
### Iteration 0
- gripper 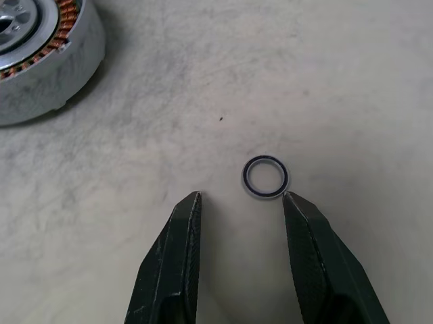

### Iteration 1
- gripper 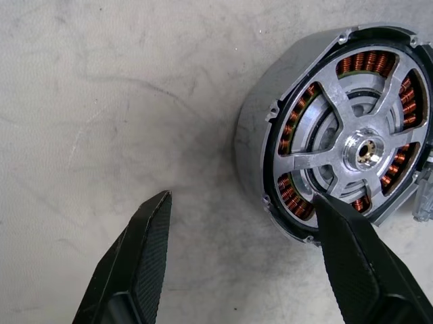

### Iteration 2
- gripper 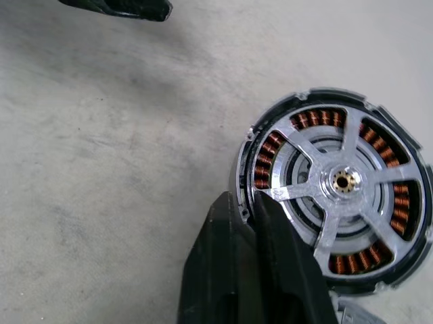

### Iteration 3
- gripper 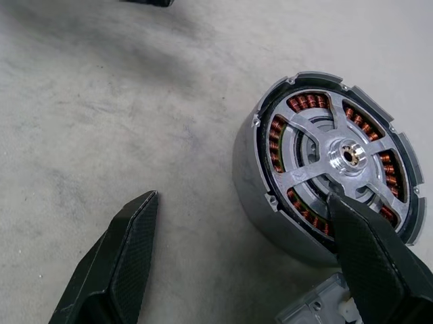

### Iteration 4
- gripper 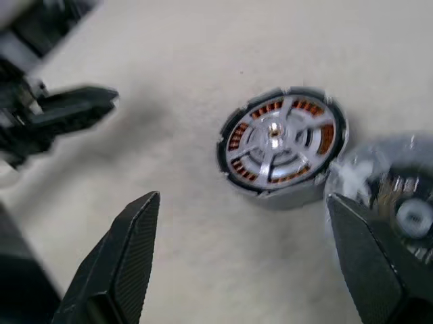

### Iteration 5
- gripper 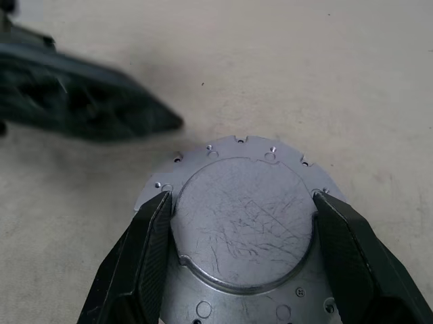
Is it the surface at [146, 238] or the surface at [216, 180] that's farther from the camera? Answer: The surface at [216, 180]
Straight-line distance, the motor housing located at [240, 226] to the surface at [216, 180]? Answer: 0.021 m
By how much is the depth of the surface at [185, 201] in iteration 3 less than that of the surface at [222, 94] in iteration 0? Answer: 0.023 m
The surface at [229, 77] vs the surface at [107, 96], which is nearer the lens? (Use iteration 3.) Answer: The surface at [107, 96]
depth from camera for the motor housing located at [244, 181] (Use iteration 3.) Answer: 0.109 m
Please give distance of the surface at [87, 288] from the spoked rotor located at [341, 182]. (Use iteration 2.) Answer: 0.101 m
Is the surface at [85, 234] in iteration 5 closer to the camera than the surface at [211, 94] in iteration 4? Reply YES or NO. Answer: YES
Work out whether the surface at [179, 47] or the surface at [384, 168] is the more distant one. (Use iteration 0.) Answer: The surface at [179, 47]
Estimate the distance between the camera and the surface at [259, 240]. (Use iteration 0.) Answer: 0.104 m
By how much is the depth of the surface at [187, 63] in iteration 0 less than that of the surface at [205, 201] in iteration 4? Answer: 0.057 m
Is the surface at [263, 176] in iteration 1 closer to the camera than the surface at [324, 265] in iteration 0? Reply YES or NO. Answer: NO
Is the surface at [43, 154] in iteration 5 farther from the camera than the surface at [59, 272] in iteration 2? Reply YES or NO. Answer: YES
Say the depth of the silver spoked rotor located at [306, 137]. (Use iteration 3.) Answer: 0.111 m
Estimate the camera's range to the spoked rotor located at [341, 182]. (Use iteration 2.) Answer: 0.101 m
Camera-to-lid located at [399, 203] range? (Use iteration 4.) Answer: 0.125 m
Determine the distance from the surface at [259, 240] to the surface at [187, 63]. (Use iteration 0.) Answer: 0.097 m
